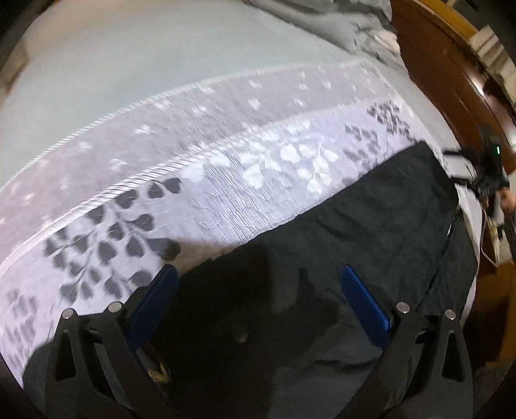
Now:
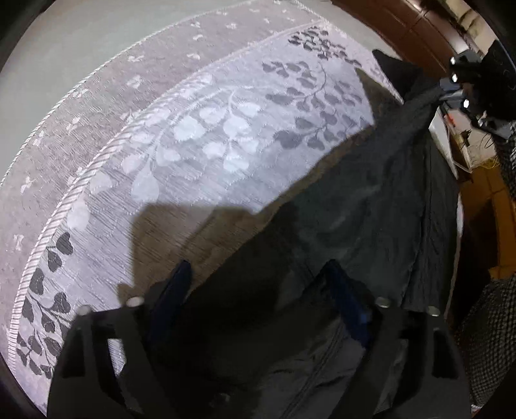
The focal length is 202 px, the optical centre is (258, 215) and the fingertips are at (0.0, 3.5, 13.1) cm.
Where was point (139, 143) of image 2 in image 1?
[255, 148]
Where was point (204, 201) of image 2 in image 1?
[290, 202]
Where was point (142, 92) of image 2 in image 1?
[259, 113]
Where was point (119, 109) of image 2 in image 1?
[240, 118]
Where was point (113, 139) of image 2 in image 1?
[236, 137]
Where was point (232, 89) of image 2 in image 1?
[322, 138]
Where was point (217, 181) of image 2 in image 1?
[301, 193]
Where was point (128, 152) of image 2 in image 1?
[246, 150]
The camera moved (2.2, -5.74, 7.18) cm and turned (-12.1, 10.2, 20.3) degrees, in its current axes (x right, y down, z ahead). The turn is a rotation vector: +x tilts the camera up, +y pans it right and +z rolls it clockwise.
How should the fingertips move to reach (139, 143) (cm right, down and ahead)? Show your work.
In image 1: (255, 148)
Lens distortion: too large to triangulate
Depth by eye ≈ 15.1 cm
Right of the camera ≈ -10.8 cm
Down from the camera ≈ -6.5 cm
From the fingertips = (right, down, depth) − fingertips = (-10.8, -6.5, 15.1) − (0.0, 3.5, 13.1) = (-10.8, -10.0, 2.0) cm
Would the fingertips close on that exact spot? no
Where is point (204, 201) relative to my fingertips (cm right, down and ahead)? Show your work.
In image 1: (290, 202)
Lens distortion: small
Without the rotation = (290, 202) rotated by (12.1, -10.2, -20.3) degrees = (241, 155)
Shift in y = 155 − 201 = -46 px
Pixels from centre = 155 − 215 = -60 px
Depth = (focal length × move down − pixels from centre × move ahead) ÷ shift = (202 × (-5.74) − (-60) × 7.18) ÷ (-46) = (-1159.48 − (-430.8)) ÷ (-46) = -728.68 ÷ (-46) = 15.8 cm
Right of the camera = (x − centre x) × depth ÷ focal length = (204 − 258) × 15.8 ÷ 202 = -4.2 cm
Down from the camera = (y − centre y) × depth ÷ focal length = (201 − 215) × 15.8 ÷ 202 = -1.1 cm
From the fingertips = (right, down, depth) − fingertips = (-4.2, -1.1, 15.8) − (0.0, 3.5, 13.1) = (-4.2, -4.6, 2.7) cm
Would the fingertips close on that exact spot? no
